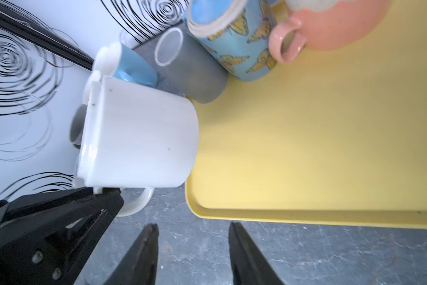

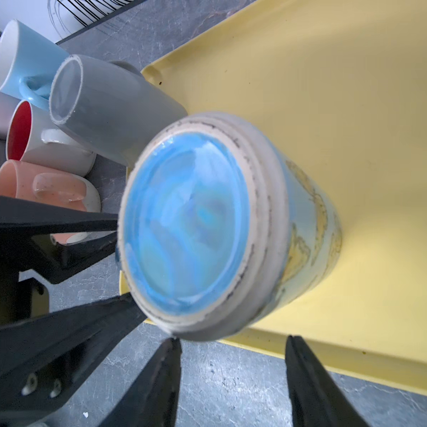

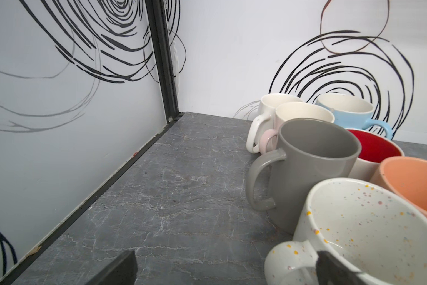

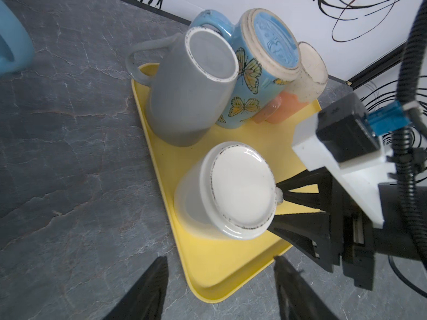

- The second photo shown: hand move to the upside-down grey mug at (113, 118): 9.3cm to the left / 6.4cm up / 14.2cm forward
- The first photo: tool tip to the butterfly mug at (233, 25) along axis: 14.1cm
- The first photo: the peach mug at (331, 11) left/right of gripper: Right
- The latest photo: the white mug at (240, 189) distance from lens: 14.4cm
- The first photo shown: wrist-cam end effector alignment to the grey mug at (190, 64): 0.1cm to the left / 5.2cm up
